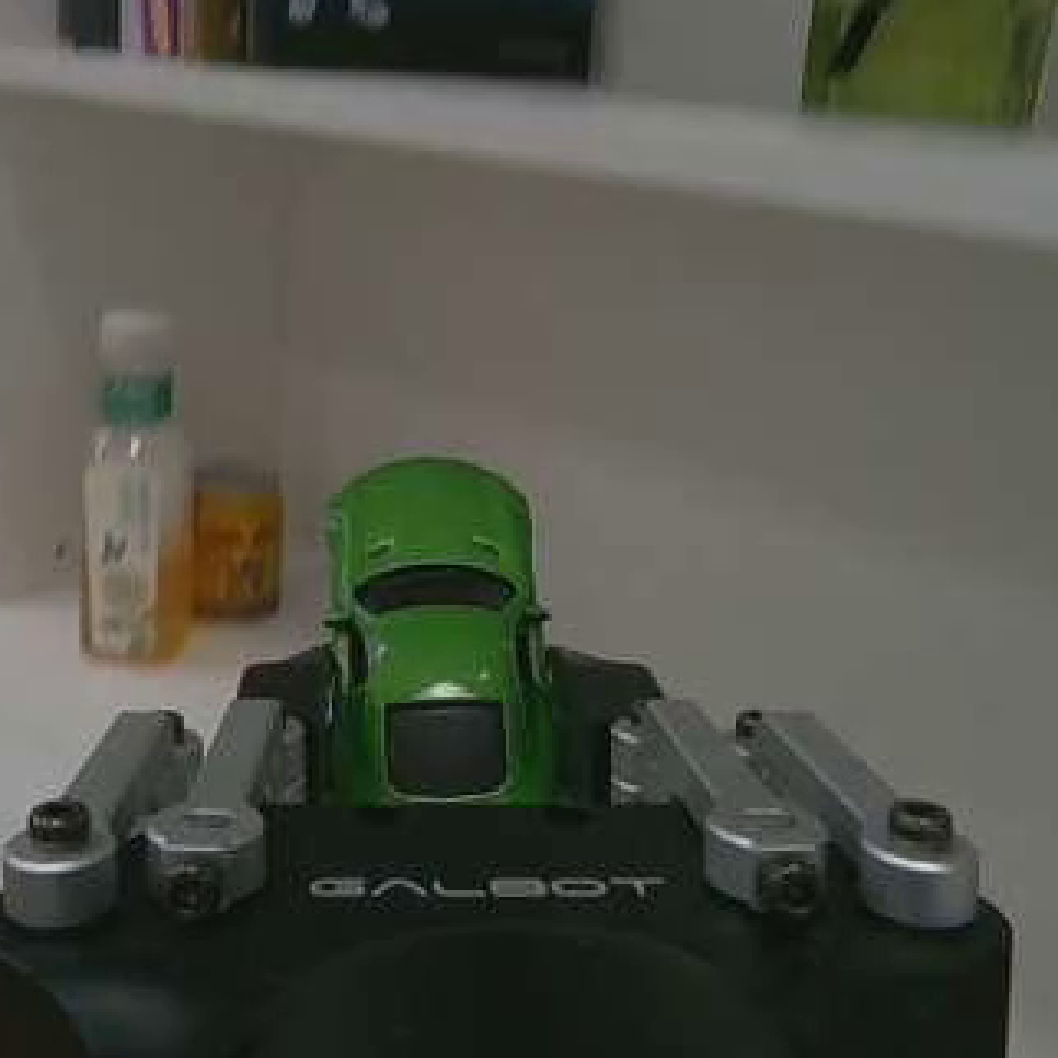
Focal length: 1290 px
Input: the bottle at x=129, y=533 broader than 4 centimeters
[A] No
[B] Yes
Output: [B] Yes
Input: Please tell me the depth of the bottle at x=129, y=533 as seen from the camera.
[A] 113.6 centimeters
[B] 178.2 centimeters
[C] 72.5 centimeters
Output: [C] 72.5 centimeters
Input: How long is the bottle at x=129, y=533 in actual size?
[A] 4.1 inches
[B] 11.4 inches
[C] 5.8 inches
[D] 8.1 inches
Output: [D] 8.1 inches
